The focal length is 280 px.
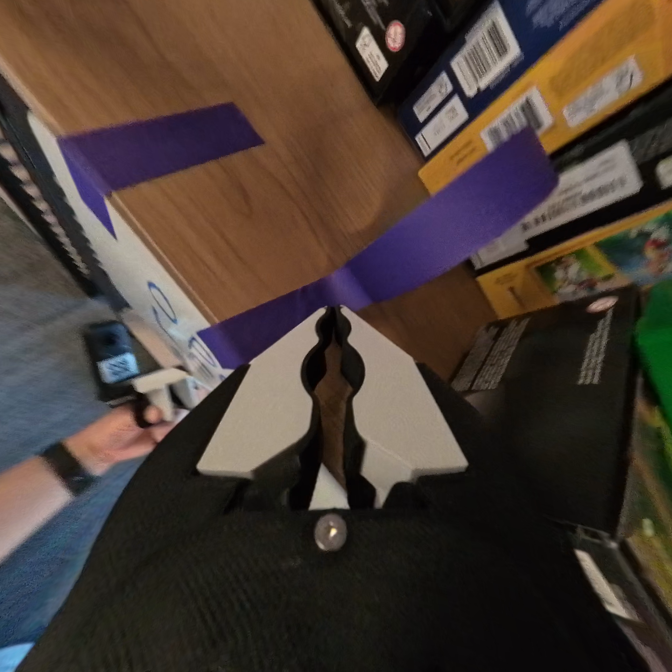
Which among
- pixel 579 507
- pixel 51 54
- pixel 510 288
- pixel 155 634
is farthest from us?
pixel 510 288

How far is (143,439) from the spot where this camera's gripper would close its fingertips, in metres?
0.367

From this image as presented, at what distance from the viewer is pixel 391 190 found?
0.202 meters

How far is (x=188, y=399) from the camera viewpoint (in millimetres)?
355

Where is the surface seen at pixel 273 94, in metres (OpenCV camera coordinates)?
(-0.037, -0.142, 0.165)

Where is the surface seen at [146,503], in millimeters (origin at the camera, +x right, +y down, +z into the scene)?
(-39, 35, 58)

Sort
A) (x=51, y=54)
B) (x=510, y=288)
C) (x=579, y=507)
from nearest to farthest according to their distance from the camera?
1. (x=579, y=507)
2. (x=51, y=54)
3. (x=510, y=288)

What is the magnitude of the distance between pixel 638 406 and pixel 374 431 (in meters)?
0.102

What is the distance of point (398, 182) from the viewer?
208 millimetres

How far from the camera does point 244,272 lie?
0.135 m

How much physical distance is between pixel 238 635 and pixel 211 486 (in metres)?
0.027

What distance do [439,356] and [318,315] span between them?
0.107m

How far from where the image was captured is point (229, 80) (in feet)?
0.500

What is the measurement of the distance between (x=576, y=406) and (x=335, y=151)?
18.9cm

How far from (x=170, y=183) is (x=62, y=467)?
379mm

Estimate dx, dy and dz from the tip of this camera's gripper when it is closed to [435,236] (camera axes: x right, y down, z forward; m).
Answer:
(0.039, -0.024, -0.048)

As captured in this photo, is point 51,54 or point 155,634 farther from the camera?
point 51,54

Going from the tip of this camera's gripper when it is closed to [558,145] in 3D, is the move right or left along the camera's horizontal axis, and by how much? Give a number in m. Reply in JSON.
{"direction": "right", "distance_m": 0.128}

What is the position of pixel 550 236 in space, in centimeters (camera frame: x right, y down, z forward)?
(13.7, -6.4, 18.1)

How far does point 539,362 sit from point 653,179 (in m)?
0.105

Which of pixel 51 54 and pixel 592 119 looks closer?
pixel 51 54

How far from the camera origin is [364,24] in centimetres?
18.8

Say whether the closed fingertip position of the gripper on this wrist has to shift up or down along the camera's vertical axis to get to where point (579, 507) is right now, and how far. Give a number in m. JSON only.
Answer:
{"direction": "down", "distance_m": 0.066}

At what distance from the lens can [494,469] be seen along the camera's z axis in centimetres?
6.4

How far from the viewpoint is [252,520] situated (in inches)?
2.04

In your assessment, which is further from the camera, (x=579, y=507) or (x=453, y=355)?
(x=453, y=355)

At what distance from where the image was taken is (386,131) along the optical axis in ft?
0.697
